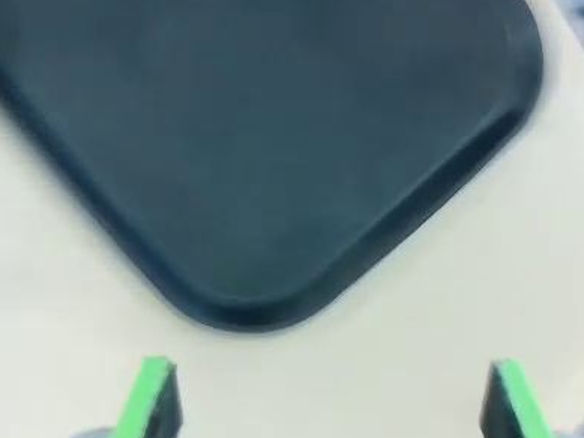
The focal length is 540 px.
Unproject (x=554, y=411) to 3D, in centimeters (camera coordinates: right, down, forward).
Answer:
(19.1, 14.0, 34.7)

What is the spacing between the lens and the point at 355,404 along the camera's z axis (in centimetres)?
31.2

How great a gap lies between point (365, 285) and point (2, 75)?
22.6 centimetres

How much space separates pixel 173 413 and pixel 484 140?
9.17 inches

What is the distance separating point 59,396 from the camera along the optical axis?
277 millimetres

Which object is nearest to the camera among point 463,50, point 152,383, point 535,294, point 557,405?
point 152,383

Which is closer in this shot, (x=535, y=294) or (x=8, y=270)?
(x=8, y=270)

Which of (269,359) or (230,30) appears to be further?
(269,359)

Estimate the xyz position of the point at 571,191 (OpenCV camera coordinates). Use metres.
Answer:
(0.179, -0.020, 0.318)

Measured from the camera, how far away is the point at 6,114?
238mm

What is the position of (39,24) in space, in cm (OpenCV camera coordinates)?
(-12.9, -9.9, 24.5)

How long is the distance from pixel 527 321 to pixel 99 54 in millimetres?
301

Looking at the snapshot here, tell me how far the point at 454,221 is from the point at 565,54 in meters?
0.132

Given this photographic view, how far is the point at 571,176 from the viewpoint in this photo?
317 mm

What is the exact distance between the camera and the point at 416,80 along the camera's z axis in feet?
0.936

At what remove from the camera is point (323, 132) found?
280mm

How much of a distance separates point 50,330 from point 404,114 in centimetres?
22.5

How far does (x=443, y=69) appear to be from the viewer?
0.287m

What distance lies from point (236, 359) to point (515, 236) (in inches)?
7.20

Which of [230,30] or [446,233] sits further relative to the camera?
[446,233]

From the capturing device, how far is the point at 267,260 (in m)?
0.284

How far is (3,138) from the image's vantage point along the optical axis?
9.92 inches

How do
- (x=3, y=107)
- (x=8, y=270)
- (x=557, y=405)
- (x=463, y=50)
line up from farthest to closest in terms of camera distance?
(x=557, y=405) → (x=463, y=50) → (x=8, y=270) → (x=3, y=107)
